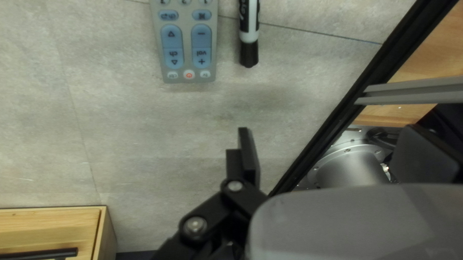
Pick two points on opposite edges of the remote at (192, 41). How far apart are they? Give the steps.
Actual size ≈ 4.6 cm
Edge pixels: (156, 41), (216, 41)
Size in the image = 216 - 156 = 60 px
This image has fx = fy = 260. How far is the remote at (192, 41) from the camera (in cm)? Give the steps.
Depth = focal length * actual size / size in the image = 260 * 4.6 / 60 = 19.9 cm
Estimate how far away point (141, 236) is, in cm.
56.9
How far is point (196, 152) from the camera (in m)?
0.355
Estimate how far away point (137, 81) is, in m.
0.252
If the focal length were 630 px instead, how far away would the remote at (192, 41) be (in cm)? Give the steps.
Depth = focal length * actual size / size in the image = 630 * 4.6 / 60 = 48.3 cm
